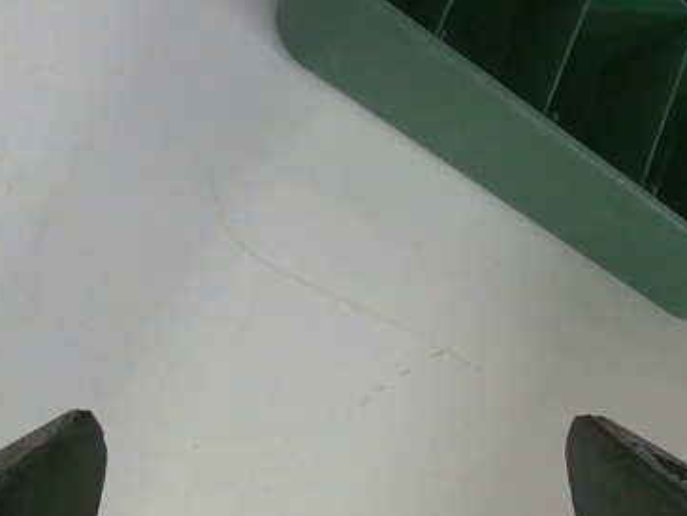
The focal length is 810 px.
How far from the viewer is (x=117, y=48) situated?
0.353 m

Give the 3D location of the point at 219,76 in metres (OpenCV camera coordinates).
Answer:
(-0.055, -0.080, 0.369)

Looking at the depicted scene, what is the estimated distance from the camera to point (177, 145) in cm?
35.5

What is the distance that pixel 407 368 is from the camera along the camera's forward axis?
1.251ft

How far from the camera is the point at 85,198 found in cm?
33.5

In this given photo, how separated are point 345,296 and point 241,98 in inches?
3.96

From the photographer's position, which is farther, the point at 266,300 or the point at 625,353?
the point at 625,353

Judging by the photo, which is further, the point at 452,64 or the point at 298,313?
the point at 298,313

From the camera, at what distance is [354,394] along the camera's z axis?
36.7cm

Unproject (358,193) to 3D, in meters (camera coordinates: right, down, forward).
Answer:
(0.007, -0.030, 0.388)

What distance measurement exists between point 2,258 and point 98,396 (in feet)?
0.215

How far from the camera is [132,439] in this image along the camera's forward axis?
324mm

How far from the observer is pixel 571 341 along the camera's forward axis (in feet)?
1.388

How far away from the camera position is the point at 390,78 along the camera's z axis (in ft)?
1.176

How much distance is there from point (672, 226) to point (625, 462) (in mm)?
271

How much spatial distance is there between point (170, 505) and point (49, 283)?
0.335ft

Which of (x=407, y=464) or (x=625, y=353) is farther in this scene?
(x=625, y=353)

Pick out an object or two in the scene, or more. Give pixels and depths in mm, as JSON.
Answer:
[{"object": "green box", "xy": [477, 125], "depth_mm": 360}]
